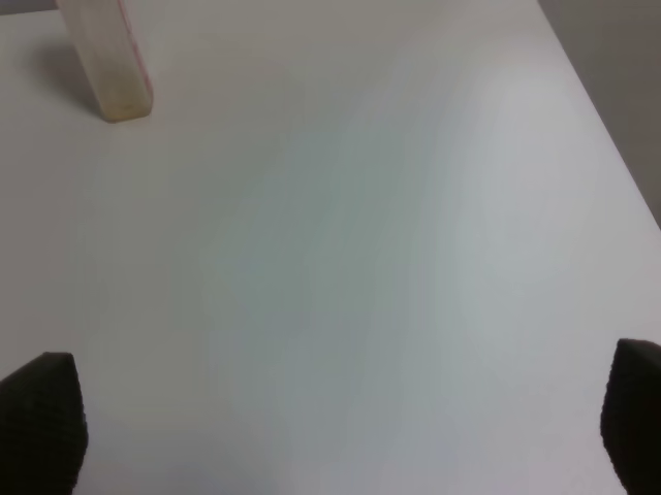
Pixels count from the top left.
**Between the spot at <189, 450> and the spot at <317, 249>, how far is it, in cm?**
15.3 cm

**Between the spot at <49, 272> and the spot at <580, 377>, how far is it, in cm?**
33.2 cm

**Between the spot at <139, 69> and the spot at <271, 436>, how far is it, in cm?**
29.3 cm

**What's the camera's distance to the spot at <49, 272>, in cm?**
40.4 cm

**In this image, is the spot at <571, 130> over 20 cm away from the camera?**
Yes

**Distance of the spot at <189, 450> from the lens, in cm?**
33.5 cm

